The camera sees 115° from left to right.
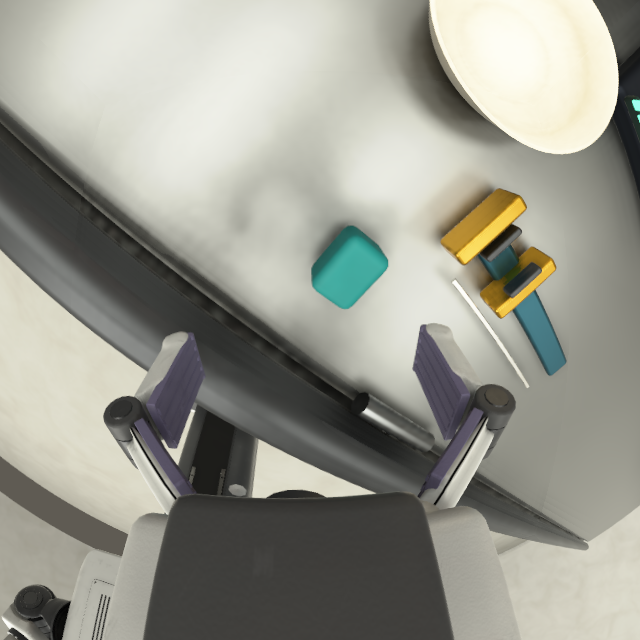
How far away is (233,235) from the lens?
0.193m

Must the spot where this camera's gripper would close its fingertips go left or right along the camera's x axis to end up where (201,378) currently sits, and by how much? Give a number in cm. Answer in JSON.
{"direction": "left", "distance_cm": 4.7}

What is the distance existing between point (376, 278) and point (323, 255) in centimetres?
3.6

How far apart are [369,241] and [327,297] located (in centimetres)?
4.1

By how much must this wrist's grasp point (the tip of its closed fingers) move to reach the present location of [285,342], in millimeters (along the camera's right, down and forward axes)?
(-21, 4, 105)

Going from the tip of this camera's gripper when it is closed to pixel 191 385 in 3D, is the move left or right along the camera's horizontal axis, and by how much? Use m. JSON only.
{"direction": "left", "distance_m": 0.047}

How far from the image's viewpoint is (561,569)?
2.860 m

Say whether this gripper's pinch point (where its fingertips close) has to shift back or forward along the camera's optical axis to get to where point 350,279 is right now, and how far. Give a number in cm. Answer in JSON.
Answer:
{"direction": "forward", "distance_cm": 4.2}

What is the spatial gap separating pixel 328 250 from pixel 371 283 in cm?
3.3

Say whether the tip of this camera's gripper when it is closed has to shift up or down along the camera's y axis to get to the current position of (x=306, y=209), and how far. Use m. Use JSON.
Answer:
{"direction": "up", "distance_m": 0.081}

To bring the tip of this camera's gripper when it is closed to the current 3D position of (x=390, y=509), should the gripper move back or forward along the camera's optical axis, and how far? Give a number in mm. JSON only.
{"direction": "back", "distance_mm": 105}

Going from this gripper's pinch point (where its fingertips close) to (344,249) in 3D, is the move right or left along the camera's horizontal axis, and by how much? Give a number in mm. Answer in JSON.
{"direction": "right", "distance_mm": 19}

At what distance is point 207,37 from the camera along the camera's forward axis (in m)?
0.125

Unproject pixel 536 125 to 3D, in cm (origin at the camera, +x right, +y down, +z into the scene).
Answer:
(13.6, -12.2, 14.0)

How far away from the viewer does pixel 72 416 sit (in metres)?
1.535

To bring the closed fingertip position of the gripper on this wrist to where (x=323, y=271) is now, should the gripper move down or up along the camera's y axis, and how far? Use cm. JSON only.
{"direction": "up", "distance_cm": 4.1}

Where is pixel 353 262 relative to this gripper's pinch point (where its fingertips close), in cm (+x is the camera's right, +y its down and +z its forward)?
(2.4, -4.5, 3.7)

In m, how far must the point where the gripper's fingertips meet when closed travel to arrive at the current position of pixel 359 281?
0.062

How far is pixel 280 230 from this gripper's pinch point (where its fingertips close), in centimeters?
9.2

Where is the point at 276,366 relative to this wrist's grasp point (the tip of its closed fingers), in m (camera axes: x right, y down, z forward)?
(-0.027, 0.022, 0.101)
